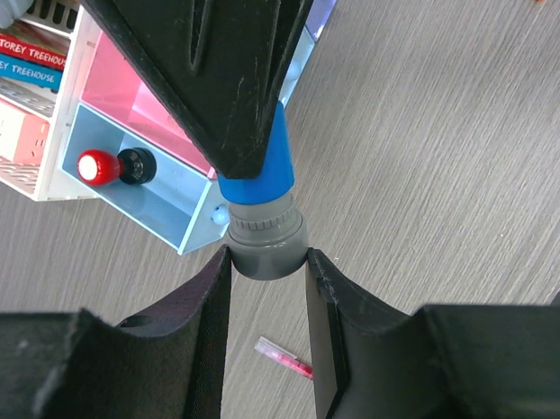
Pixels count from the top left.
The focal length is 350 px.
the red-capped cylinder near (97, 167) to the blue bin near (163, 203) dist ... 7.8 centimetres
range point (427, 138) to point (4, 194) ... 54.5 centimetres
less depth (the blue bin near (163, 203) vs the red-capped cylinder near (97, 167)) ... The red-capped cylinder
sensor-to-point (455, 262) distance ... 31.1 centimetres
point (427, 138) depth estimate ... 31.1 centimetres
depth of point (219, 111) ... 9.5 centimetres
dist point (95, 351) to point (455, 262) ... 32.6 centimetres
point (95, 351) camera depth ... 3.8 centimetres
